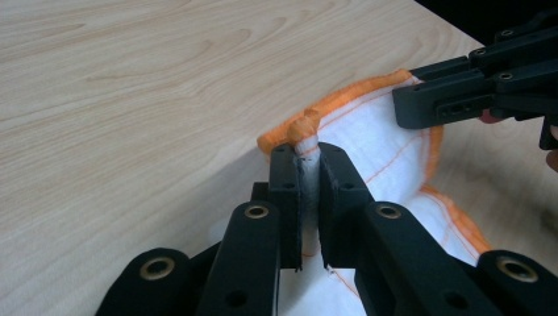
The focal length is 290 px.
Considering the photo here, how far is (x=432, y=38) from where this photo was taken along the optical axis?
0.341 meters

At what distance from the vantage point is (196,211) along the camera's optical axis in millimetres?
156

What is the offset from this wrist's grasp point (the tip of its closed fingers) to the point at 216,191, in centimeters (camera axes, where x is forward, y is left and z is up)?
(5.1, 4.6, -1.2)

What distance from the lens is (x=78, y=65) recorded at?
0.196m

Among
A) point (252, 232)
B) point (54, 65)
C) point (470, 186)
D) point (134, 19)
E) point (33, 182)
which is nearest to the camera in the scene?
point (252, 232)

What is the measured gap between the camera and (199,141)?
182 millimetres

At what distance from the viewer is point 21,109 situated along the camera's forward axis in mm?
167

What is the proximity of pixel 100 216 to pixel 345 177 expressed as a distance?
128 mm

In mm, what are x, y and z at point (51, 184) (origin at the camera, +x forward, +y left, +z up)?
(147, 118, -14)

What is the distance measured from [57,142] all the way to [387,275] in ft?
0.599

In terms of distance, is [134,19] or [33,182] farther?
[134,19]

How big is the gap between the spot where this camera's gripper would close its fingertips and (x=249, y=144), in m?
0.083

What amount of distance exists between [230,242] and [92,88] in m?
0.180

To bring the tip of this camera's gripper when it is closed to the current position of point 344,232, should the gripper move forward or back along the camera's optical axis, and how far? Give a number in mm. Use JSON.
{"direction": "back", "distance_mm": 37}

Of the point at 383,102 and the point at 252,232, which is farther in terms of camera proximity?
the point at 383,102

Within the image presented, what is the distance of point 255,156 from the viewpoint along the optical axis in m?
0.185

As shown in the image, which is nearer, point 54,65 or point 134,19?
point 54,65

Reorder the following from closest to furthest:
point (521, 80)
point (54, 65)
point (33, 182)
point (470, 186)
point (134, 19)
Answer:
point (521, 80) < point (33, 182) < point (54, 65) < point (470, 186) < point (134, 19)

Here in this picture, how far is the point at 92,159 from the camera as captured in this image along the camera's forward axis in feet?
0.522

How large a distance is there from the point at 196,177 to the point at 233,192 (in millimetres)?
24

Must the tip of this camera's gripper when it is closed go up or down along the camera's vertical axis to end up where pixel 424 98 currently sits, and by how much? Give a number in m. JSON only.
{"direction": "up", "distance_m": 0.036}

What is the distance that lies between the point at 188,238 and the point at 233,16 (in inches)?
8.59

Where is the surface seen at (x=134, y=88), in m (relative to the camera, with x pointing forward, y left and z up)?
(0.195, 0.099, 0.048)

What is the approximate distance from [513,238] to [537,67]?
135 millimetres

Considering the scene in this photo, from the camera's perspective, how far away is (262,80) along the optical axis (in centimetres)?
22.9

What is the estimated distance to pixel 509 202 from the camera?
0.214 m

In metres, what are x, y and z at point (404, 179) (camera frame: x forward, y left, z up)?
(0.168, -0.074, -0.013)
